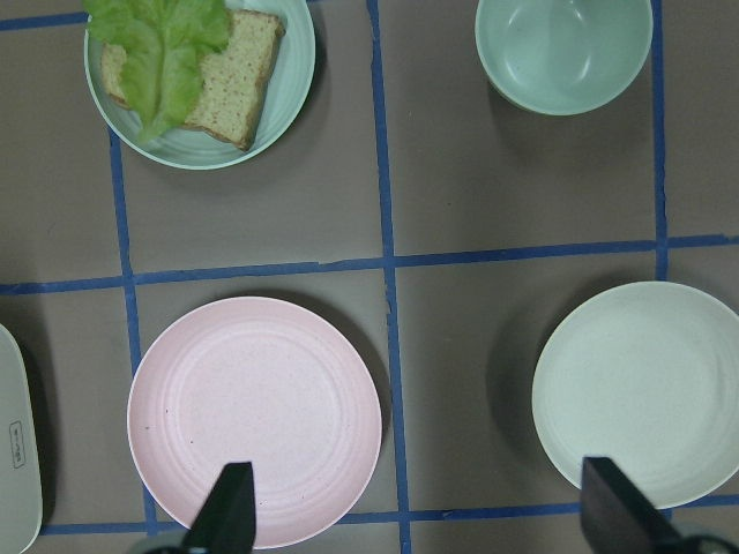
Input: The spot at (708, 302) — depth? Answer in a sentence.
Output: The depth of the spot at (708, 302) is 17.8 in.
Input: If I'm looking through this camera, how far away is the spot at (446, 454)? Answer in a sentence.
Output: From the viewpoint of this photo, the spot at (446, 454) is 19.5 in away.
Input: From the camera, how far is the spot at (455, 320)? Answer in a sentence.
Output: The distance from the camera to the spot at (455, 320) comes out to 19.1 in.
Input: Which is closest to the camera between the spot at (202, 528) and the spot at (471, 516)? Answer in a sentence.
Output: In the comparison between the spot at (202, 528) and the spot at (471, 516), the closer to the camera is the spot at (202, 528).
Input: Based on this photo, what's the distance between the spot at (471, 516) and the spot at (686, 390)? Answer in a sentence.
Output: The actual distance between the spot at (471, 516) and the spot at (686, 390) is close to 8.8 in.
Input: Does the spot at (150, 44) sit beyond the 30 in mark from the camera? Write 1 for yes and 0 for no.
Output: 0
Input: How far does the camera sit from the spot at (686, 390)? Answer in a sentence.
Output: Looking through the camera, the spot at (686, 390) is about 18.7 in away.
